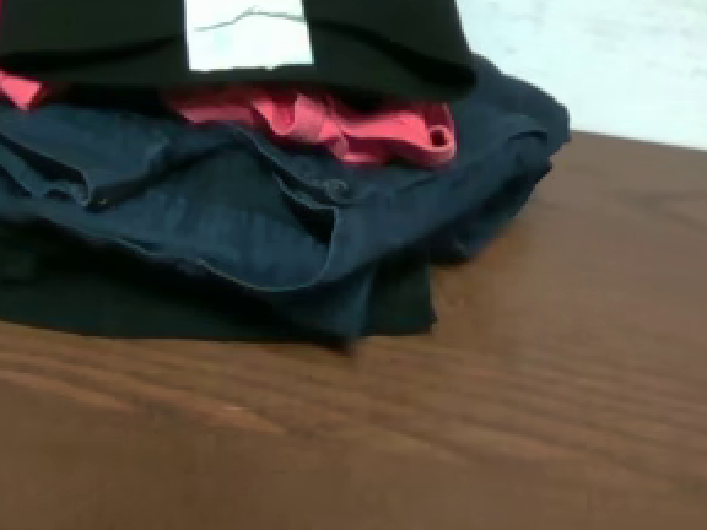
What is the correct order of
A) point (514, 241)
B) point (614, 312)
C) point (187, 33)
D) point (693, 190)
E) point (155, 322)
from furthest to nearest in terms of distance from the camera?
point (693, 190), point (514, 241), point (614, 312), point (155, 322), point (187, 33)

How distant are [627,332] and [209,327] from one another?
0.211 metres

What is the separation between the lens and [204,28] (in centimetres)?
31.1

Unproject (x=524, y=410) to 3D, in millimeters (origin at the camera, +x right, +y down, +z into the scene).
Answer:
(75, 64, 357)

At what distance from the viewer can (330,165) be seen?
0.337 meters

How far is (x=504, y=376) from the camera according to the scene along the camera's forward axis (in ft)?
1.224

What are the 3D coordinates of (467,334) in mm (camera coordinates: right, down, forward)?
(56, 34, 395)

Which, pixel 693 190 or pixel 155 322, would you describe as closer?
pixel 155 322

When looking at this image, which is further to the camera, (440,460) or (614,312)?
(614,312)

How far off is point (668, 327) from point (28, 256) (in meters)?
0.320

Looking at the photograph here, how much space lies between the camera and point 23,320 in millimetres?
360

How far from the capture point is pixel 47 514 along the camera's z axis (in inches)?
11.21

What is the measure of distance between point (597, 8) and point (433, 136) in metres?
0.281

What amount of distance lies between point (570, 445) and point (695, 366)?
9.7 cm

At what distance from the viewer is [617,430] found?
0.354 metres

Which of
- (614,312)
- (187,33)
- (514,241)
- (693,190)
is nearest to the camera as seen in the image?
(187,33)

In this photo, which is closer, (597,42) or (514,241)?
(514,241)

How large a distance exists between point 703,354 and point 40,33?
0.344 metres

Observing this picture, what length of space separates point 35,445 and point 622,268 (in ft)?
1.061

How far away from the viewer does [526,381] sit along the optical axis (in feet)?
1.220

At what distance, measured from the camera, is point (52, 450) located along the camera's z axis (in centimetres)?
30.7

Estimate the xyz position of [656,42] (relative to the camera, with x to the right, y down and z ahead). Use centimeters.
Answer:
(22.2, -16.3, 57.1)

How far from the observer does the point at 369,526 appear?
29.8 centimetres
